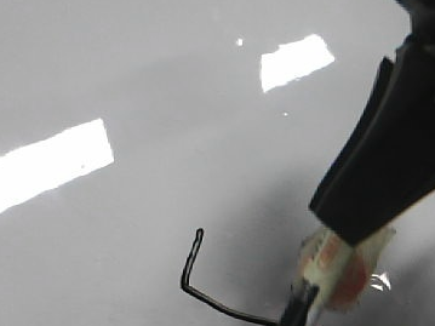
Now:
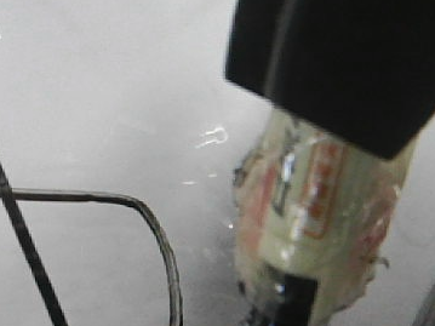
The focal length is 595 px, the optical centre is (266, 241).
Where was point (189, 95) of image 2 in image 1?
hidden
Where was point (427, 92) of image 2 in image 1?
moved
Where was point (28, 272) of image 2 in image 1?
out of view
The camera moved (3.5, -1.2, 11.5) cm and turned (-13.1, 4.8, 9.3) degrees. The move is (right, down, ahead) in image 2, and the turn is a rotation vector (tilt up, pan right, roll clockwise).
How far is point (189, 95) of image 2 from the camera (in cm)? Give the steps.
Same point in image 1: hidden, so can't triangulate
Depth by eye ≈ 20.2 cm
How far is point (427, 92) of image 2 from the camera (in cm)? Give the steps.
Same point in image 1: it moved, so can't triangulate
Depth by eye ≈ 7.6 cm
